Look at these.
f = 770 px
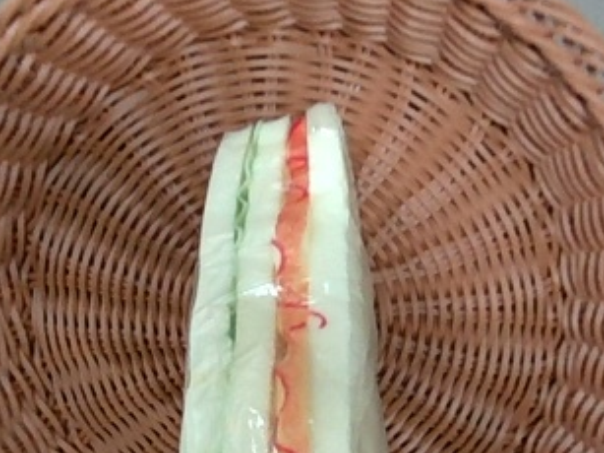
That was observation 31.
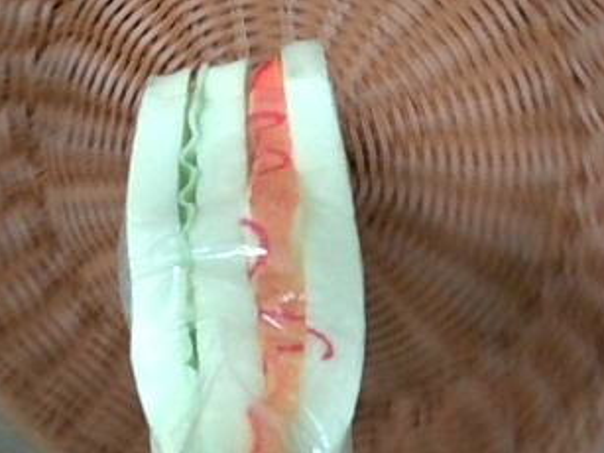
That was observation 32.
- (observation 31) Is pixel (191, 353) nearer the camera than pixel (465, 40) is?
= Yes.
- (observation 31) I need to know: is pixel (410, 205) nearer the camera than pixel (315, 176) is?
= No.
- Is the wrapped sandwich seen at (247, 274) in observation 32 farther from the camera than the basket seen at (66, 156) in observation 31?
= No.
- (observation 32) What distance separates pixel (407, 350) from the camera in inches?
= 12.0
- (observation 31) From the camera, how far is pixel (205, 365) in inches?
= 8.7
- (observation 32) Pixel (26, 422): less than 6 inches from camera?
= No.
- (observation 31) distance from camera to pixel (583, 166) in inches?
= 10.3
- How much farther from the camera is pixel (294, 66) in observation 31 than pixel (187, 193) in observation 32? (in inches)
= 4.9
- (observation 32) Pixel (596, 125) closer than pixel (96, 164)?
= Yes.
